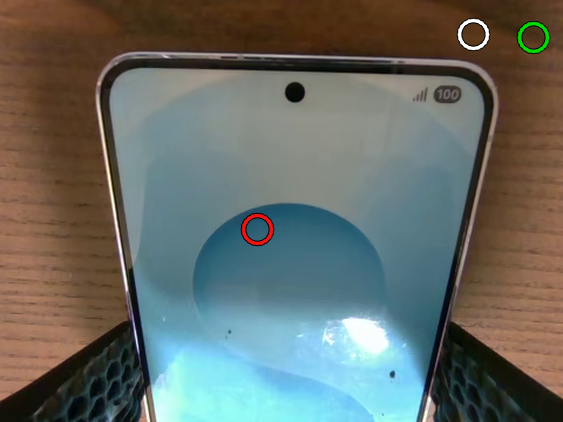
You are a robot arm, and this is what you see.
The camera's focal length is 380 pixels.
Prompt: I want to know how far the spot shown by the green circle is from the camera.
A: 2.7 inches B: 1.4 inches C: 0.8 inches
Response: A

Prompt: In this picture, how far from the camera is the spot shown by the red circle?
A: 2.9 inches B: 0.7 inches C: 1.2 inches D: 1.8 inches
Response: A

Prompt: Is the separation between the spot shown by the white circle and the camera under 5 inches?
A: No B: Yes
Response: B

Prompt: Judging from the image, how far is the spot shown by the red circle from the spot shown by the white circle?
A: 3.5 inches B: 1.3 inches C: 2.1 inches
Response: C

